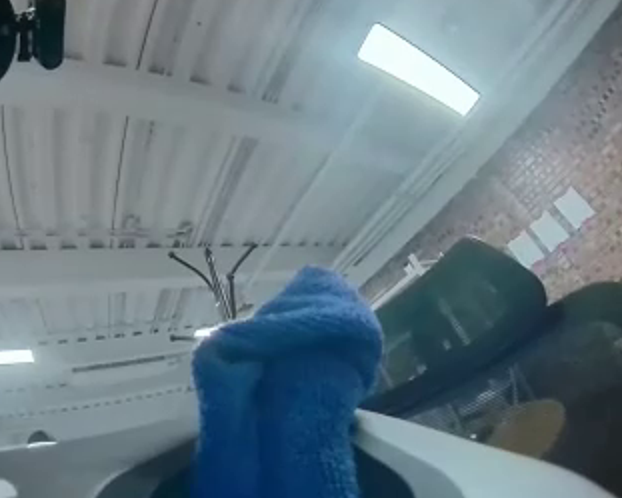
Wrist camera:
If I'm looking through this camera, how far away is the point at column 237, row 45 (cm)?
151.6 cm or so.

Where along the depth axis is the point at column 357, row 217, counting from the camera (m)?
That's 3.487 m.

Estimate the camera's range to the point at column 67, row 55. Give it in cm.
I'd say 110.5 cm.

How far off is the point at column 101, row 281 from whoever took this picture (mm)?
I'd say 2092 mm.

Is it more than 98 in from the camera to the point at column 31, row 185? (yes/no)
No

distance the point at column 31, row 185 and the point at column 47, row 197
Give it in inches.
Around 5.7 in.

